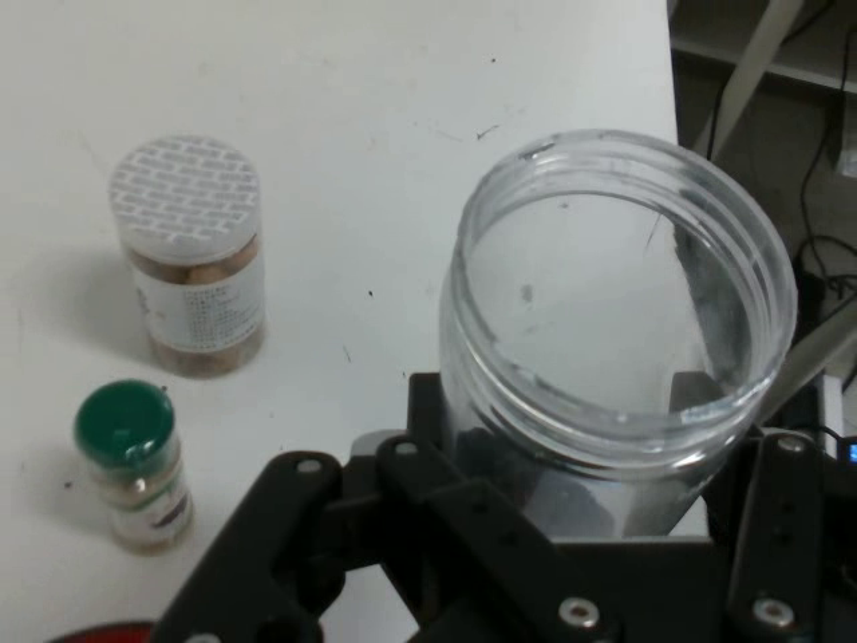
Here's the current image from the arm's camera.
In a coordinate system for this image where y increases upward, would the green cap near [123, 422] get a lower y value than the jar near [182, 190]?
Yes
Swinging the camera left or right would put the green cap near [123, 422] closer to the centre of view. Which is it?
Left
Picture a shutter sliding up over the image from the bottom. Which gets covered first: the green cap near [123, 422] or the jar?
The green cap
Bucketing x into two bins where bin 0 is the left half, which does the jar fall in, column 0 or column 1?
Column 0
